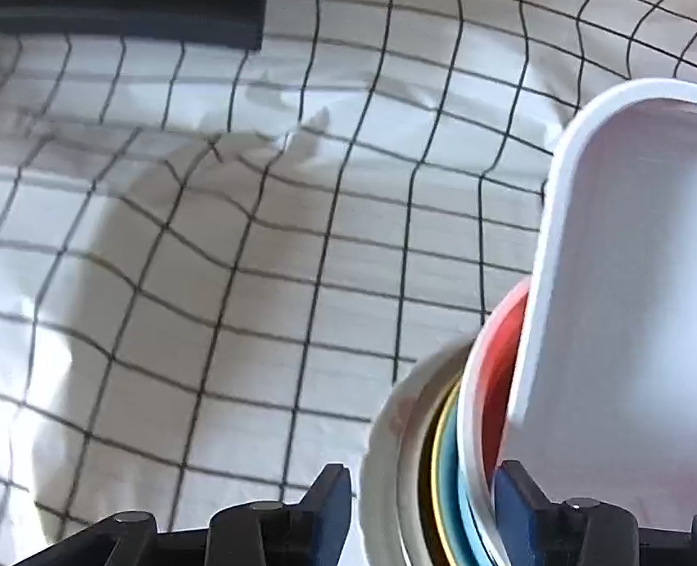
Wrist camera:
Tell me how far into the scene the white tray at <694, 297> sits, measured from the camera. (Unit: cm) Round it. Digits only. 16
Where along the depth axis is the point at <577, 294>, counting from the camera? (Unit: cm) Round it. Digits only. 16
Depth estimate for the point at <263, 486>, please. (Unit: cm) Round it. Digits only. 27
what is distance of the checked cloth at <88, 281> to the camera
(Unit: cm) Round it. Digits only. 28
